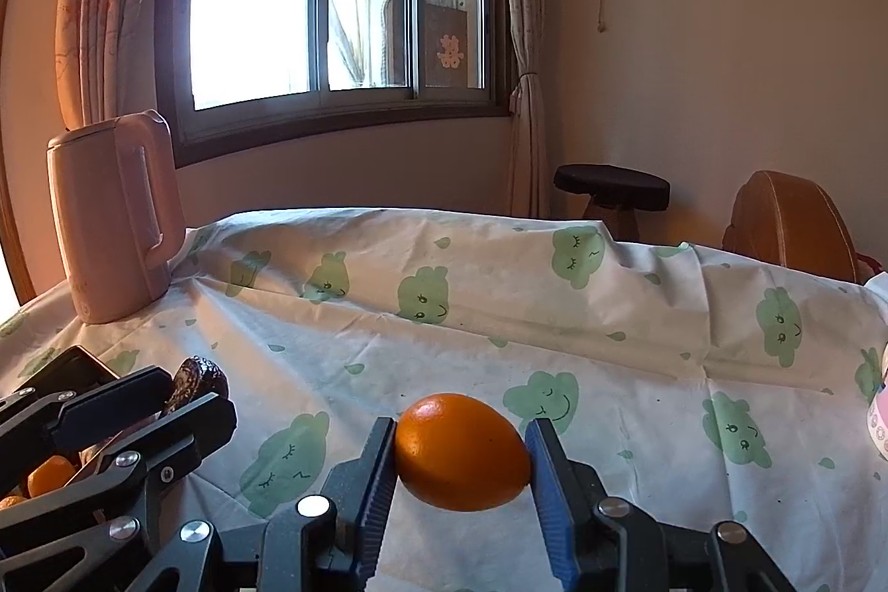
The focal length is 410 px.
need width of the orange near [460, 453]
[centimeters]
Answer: 3.6 cm
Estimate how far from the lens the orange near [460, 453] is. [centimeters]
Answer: 10.0 cm
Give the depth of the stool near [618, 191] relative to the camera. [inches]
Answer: 67.5 in
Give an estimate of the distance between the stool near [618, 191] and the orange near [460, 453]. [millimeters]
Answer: 1890 mm
